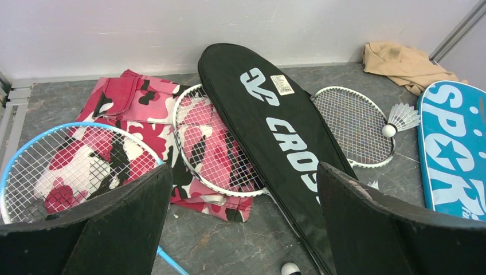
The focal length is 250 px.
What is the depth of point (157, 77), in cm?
54.3
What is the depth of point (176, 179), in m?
0.39
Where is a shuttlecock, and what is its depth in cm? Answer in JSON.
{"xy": [404, 120], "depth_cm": 52.8}
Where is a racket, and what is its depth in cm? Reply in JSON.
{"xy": [355, 118], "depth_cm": 56.7}
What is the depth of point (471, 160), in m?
0.53
